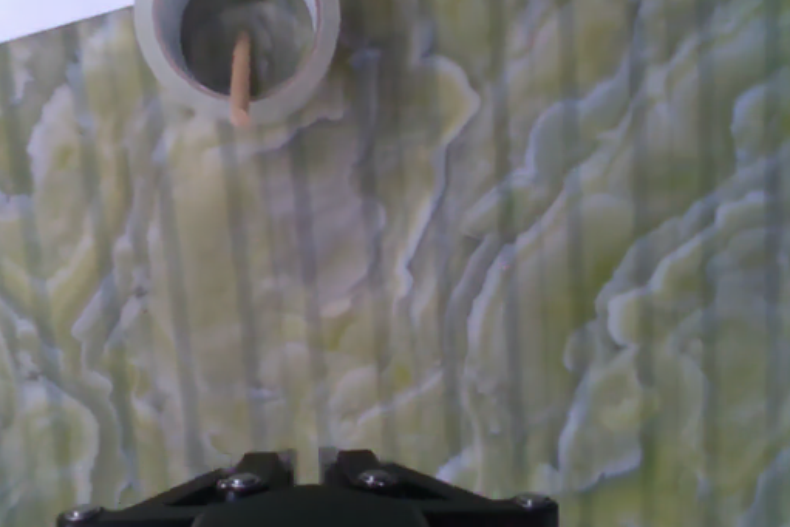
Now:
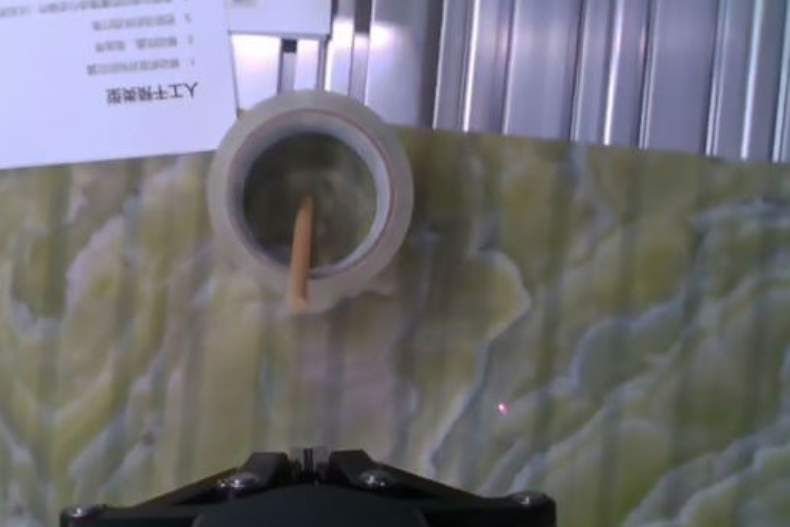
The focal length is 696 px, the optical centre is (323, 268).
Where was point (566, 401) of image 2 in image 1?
[526, 190]
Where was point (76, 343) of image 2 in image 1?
[52, 215]
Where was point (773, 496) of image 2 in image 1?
[739, 249]
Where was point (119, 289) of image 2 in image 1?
[81, 156]
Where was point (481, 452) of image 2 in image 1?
[452, 253]
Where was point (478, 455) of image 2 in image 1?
[450, 257]
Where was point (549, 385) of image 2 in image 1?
[508, 179]
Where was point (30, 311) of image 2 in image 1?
[1, 191]
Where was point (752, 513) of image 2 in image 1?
[720, 268]
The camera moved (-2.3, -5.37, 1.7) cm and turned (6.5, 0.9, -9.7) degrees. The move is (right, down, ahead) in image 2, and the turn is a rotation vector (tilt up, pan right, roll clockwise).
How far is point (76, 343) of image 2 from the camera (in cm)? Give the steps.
In image 1: (52, 215)
Lens distortion: small
With the camera's turn undone = (52, 215) rotated by (-6.5, -0.9, 9.7) degrees = (47, 248)
Shift in y = 248 - 343 = -95 px
Pixels from centre = 248 - 268 = -20 px
Depth = (focal length · move down - pixels from centre · move ahead) / shift = (696 · (-5.37) - (-20) · 1.7) / (-95) = (-3737.52 - (-34)) / (-95) = -3703.52 / (-95) = 39.0 cm
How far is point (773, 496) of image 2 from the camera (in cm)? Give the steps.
In image 1: (739, 249)
Lens distortion: small
With the camera's turn undone = (739, 249) rotated by (-6.5, -0.9, 9.7) degrees = (719, 397)
Shift in y = 397 - 496 = -99 px
Pixels from centre = 397 - 268 = 129 px
Depth = (focal length · move down - pixels from centre · move ahead) / shift = (696 · (-5.37) - 129 · 1.7) / (-99) = (-3737.52 - 219.3) / (-99) = -3956.82 / (-99) = 40.0 cm
